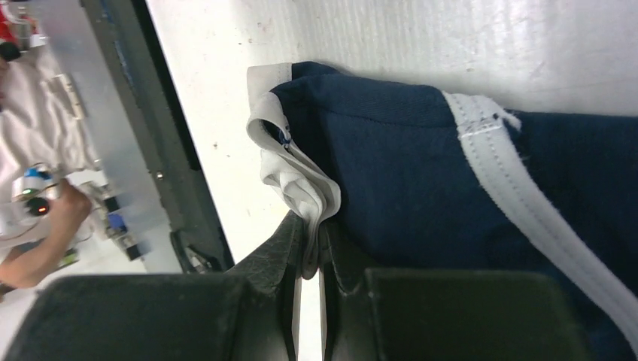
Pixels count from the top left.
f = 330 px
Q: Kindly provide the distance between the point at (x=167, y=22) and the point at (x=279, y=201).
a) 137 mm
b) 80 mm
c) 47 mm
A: a
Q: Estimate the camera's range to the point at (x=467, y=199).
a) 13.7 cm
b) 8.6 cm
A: b
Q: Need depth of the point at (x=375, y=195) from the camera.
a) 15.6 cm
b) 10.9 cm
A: b
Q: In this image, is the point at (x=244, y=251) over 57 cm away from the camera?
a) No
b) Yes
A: a
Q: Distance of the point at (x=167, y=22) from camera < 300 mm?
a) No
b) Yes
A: b
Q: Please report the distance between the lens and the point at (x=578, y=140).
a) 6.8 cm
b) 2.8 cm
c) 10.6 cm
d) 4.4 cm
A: a
